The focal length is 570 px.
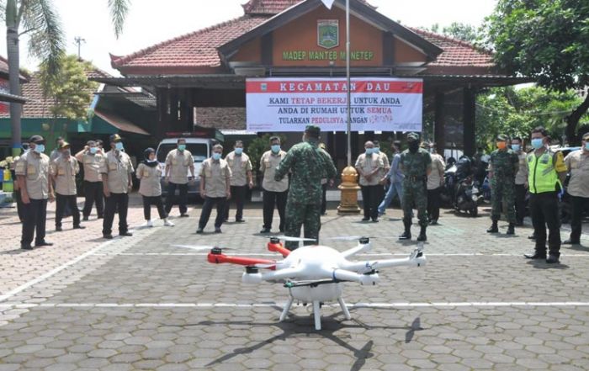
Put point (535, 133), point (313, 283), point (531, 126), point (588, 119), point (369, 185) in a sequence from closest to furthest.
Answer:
point (313, 283), point (535, 133), point (369, 185), point (588, 119), point (531, 126)

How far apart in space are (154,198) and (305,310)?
23.8 feet

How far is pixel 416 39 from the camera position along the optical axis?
58.8 ft

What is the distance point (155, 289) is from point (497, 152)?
23.5ft

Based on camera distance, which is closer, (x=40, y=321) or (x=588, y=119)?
(x=40, y=321)

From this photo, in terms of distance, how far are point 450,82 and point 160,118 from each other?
33.4 feet

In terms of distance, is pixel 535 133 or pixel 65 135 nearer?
pixel 535 133

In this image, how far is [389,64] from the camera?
1861 centimetres

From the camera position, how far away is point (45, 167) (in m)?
9.18

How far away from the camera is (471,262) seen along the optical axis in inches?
307

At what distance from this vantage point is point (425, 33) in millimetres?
22953

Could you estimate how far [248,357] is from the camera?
13.5 feet

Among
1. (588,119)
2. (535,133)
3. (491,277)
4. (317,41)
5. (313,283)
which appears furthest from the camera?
(588,119)

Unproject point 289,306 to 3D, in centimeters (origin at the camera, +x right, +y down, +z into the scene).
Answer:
(-5, 106, 498)

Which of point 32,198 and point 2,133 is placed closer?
point 32,198

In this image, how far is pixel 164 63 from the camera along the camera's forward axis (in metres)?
19.6

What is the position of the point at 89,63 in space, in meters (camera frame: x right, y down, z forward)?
(-9.81, -5.84, 27.23)

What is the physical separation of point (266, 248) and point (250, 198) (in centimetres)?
962

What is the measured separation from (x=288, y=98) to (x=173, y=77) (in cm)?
362

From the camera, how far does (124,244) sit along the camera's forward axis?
31.3 ft

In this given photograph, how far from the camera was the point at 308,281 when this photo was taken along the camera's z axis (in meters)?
4.48

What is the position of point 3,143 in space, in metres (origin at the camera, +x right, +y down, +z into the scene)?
(-12.68, -1.83, 24.80)

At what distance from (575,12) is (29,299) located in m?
14.1
